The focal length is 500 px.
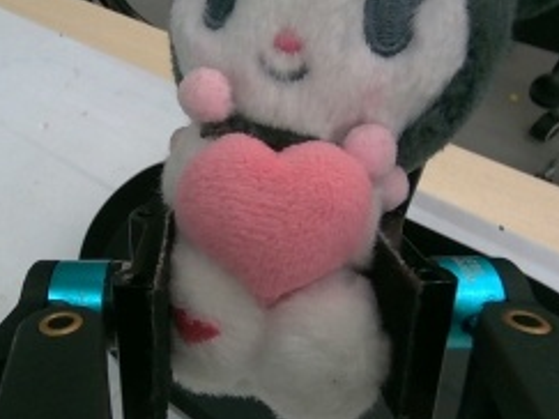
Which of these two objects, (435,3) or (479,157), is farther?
(479,157)

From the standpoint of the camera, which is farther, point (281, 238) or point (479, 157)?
point (479, 157)

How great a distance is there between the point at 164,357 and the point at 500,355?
0.049 meters

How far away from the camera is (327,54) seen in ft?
0.272

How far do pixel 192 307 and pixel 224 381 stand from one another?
0.049 ft

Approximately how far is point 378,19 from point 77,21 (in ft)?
1.601

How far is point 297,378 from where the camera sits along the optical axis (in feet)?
0.270

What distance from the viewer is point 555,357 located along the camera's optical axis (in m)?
0.068

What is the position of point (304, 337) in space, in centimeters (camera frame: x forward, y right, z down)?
(8.2, 0.4, 2.1)

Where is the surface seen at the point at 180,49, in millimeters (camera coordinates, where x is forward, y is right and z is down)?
(90, -18, -29)

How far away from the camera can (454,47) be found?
0.084m

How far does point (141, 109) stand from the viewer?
1.262 ft

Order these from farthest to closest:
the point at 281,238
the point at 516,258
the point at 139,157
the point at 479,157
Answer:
the point at 479,157 → the point at 139,157 → the point at 516,258 → the point at 281,238

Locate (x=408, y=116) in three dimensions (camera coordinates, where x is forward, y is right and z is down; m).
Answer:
(0.089, 0.021, -0.016)

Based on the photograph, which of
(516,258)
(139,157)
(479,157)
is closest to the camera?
(516,258)

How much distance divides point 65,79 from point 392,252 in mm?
395

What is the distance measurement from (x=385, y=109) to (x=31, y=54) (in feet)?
1.433

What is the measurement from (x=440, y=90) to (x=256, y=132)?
0.102ft

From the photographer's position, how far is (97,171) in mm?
346

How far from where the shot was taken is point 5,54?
429 mm

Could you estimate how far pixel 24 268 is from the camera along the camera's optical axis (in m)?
0.297

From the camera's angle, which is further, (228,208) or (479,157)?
(479,157)

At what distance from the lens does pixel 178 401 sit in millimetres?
250
